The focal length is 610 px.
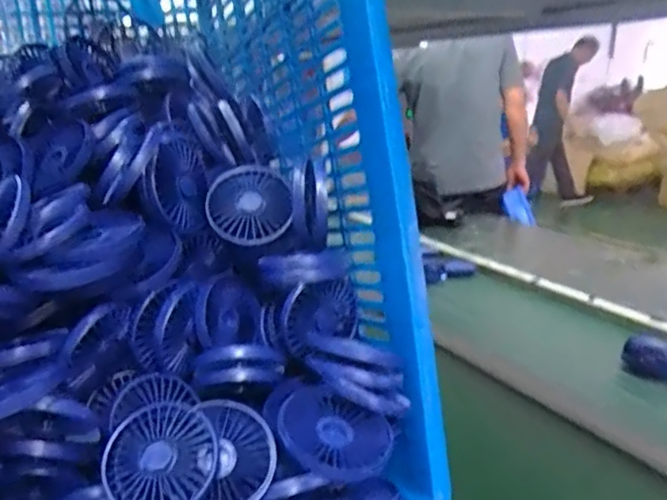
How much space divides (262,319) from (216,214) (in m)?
0.111

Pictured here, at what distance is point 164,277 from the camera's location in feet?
1.675

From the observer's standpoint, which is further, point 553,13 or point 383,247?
point 553,13

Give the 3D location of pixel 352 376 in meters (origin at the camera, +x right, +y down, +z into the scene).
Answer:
(0.015, 0.104, 0.499)

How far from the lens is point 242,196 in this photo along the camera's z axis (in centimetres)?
59.4

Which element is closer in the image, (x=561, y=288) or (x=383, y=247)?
(x=383, y=247)

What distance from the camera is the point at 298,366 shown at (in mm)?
551

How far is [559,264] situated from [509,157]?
2.531 ft

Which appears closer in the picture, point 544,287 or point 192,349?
point 192,349

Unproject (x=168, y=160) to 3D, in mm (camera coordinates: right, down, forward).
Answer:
(-153, -83, 558)

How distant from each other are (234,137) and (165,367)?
0.288 metres

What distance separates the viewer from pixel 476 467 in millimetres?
1033

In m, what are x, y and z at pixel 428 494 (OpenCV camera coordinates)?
(0.081, 0.210, 0.527)

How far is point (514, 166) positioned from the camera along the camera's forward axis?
242.7cm

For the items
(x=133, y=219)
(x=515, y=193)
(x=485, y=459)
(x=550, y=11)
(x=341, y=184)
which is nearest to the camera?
(x=133, y=219)

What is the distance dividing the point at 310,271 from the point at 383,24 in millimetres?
215

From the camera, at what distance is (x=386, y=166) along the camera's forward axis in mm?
533

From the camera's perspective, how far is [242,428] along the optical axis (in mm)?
473

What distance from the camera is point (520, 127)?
96.73 inches

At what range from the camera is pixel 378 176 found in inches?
21.34

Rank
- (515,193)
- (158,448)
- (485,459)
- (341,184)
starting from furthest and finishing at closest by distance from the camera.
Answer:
1. (515,193)
2. (485,459)
3. (341,184)
4. (158,448)

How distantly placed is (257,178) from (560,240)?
60.57 inches

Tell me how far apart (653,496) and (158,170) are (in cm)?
84.0
